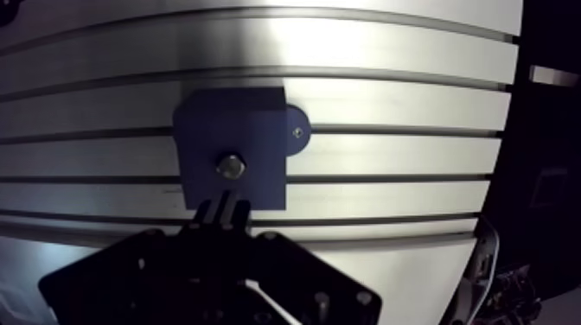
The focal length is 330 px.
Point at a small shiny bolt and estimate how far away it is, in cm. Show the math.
Location: (231, 167)
Opposite edges: (222, 158), (239, 175)
Apparent span = √((239 − 222)² + (175 − 158)²) = 24 px
Actual span ≈ 1.6 cm
Depth = focal length × actual span / apparent span = 330 × 1.6 / 24 = 22.0 cm
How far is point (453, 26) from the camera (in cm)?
24.9
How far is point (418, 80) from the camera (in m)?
0.272
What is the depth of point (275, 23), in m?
0.243
